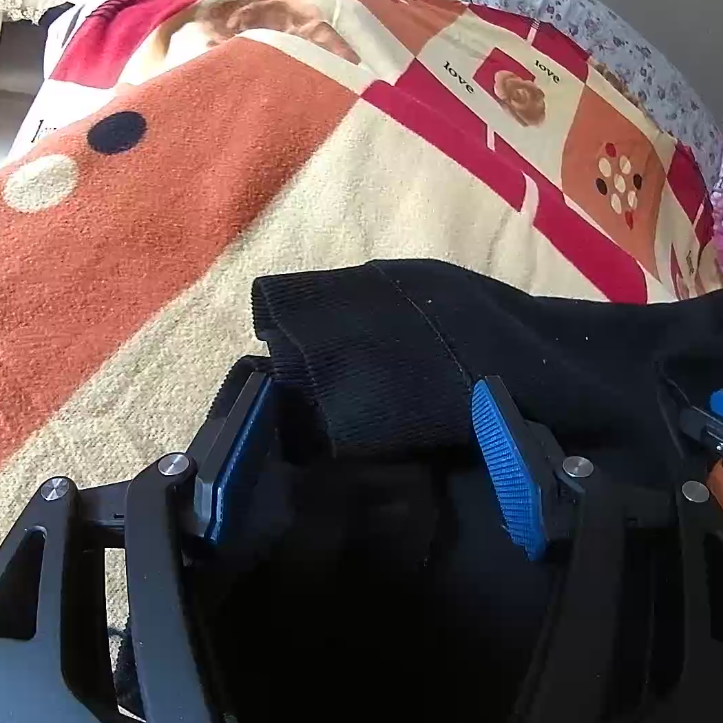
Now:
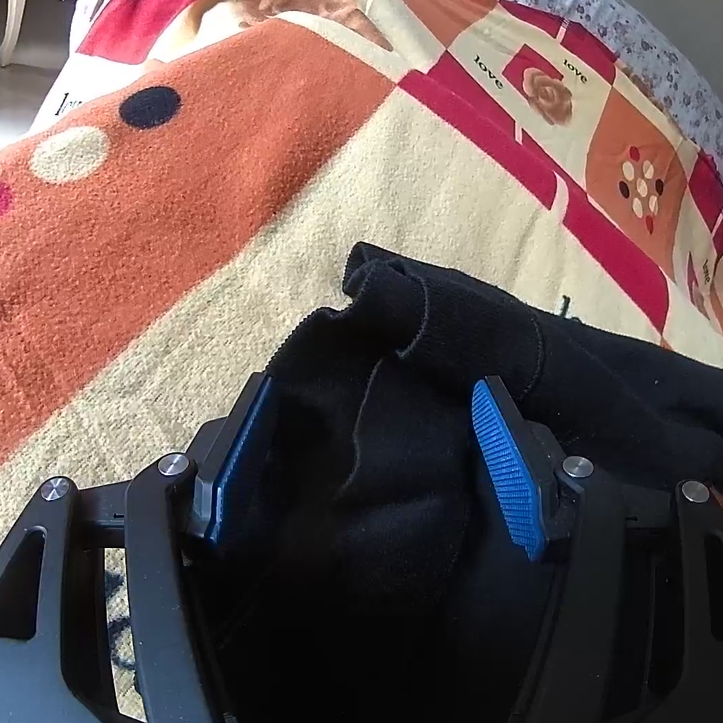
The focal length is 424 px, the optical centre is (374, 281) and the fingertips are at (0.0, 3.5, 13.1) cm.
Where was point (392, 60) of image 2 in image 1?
[355, 72]
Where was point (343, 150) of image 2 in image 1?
[308, 164]
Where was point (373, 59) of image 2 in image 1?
[335, 72]
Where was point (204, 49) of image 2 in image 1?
[169, 72]
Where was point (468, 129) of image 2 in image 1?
[434, 136]
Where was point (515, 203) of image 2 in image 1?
[484, 206]
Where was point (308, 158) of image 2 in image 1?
[272, 175]
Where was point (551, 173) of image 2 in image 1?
[520, 175]
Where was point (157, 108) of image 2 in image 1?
[124, 133]
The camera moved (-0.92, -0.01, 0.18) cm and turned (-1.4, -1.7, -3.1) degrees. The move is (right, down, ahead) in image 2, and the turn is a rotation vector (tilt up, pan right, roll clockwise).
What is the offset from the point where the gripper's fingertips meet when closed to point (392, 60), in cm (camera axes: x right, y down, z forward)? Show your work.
In image 1: (355, 72)
Lens distortion: too large to triangulate
Estimated depth ≈ 26.4 cm
Right of the camera ≈ 1.3 cm
Down from the camera ≈ -15.2 cm
Offset = (right, down, depth) - fingertips = (1.3, -15.2, 26.4) - (0.0, 3.5, 13.1) = (1.3, -18.7, 13.3) cm
Would the fingertips close on that exact spot? no
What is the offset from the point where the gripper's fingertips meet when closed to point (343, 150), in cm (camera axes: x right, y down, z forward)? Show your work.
In image 1: (308, 164)
Lens distortion: too large to triangulate
Estimated depth ≈ 21.3 cm
Right of the camera ≈ -1.6 cm
Down from the camera ≈ -6.8 cm
Offset = (right, down, depth) - fingertips = (-1.6, -6.8, 21.3) - (0.0, 3.5, 13.1) = (-1.6, -10.3, 8.2) cm
Would the fingertips close on that exact spot? no
